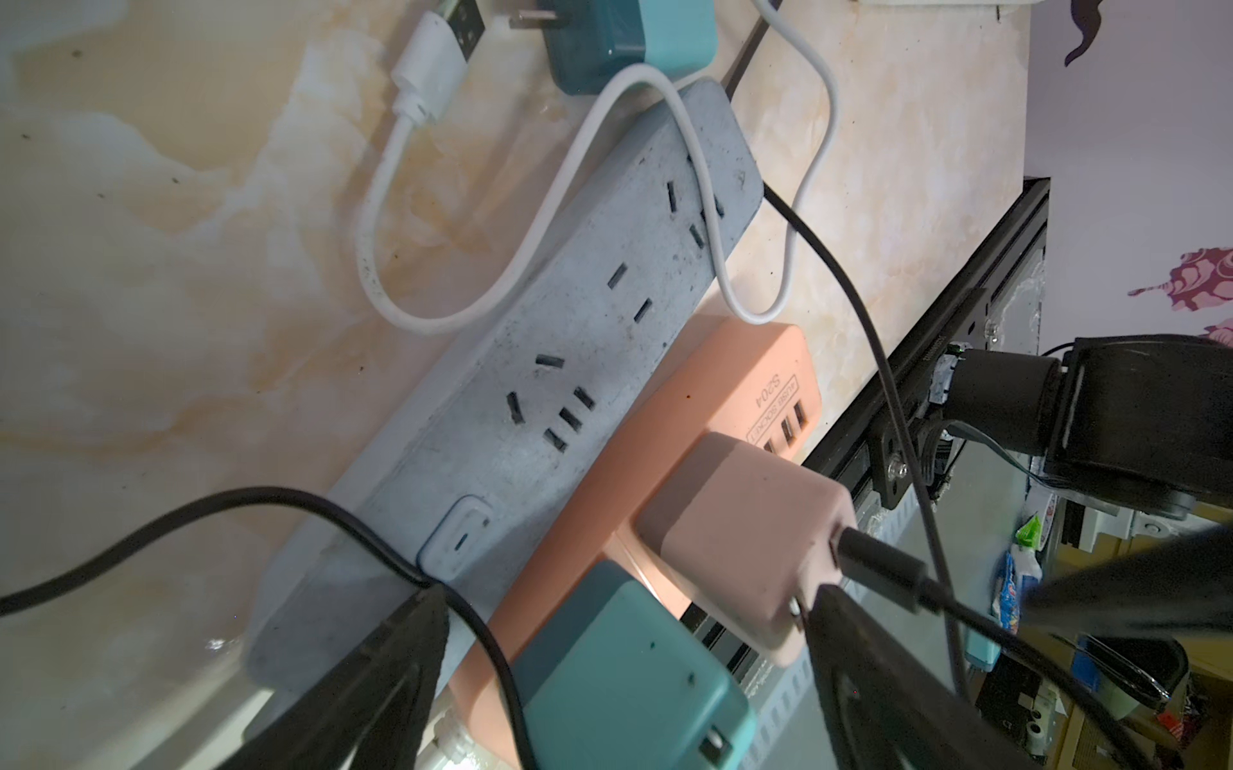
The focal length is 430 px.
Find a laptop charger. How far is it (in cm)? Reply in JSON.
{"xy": [740, 539], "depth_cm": 10.5}
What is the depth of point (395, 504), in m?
0.09
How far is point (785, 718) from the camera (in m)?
0.27
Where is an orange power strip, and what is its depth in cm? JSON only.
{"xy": [726, 379], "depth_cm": 15.4}
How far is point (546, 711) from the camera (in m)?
0.09
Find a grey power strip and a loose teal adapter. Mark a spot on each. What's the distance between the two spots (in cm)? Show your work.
Grey power strip: at (566, 347), depth ≈ 10.7 cm
Loose teal adapter: at (627, 40), depth ≈ 10.8 cm
Difference across the image ≈ 7.4 cm
Depth difference = 10.8 - 10.7 = 0.1 cm
Distance = √(difference across the image² + depth difference²) = √(7.4² + 0.1²) = 7.4 cm
